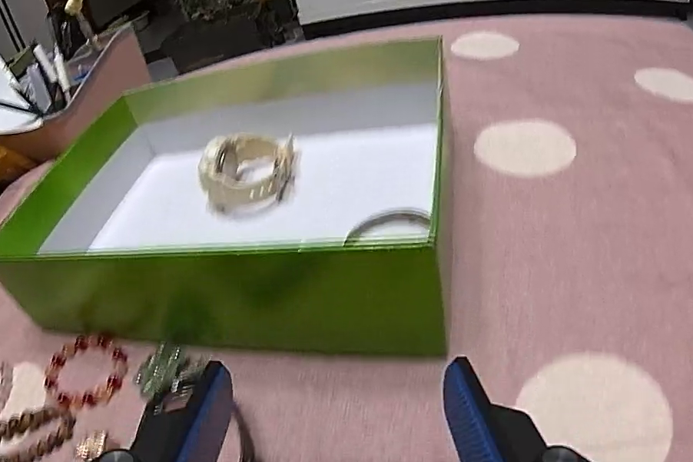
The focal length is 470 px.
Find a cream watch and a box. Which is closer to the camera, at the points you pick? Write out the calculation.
Cream watch: pixel (221, 164), depth ≈ 32.0 cm
Box: pixel (187, 258), depth ≈ 18.8 cm
Comparison: 18.8 < 32.0
Closer to the camera: box
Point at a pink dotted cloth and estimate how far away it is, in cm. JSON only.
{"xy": [669, 279], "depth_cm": 20.5}
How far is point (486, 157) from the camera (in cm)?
31.0
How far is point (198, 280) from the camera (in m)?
0.20
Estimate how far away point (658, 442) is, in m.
0.15
